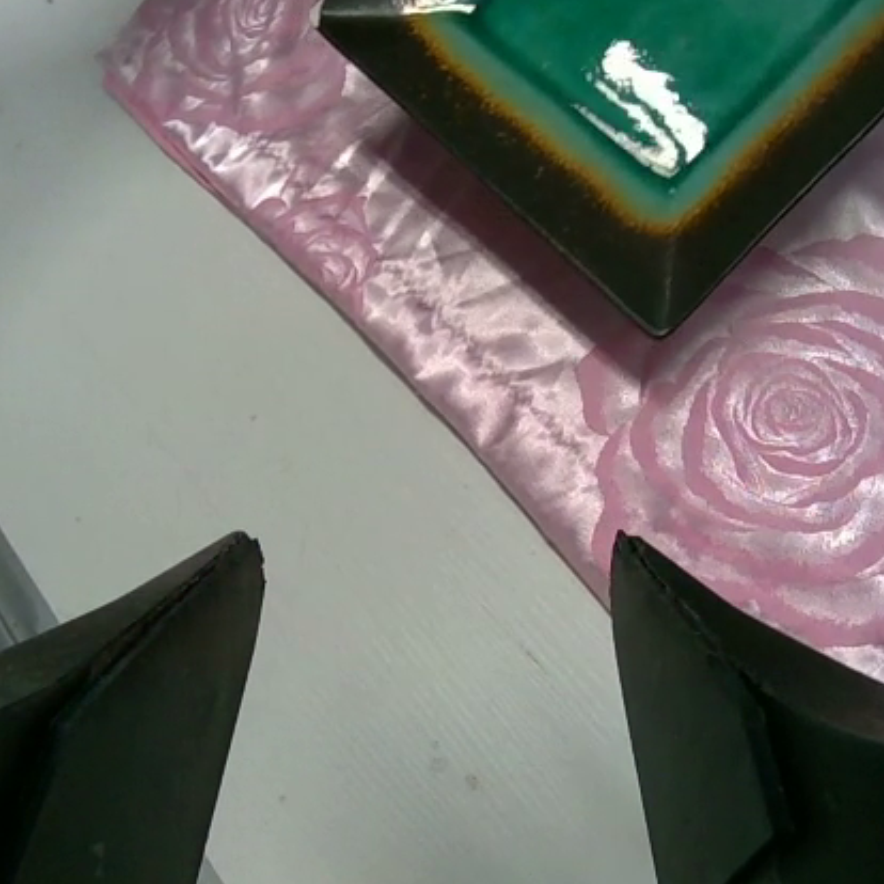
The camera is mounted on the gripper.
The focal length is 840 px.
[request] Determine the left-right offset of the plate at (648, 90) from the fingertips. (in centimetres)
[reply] 7.2 right
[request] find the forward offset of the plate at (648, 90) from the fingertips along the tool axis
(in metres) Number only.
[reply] 0.226
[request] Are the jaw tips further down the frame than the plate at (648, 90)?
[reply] yes
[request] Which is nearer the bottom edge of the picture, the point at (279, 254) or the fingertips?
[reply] the fingertips
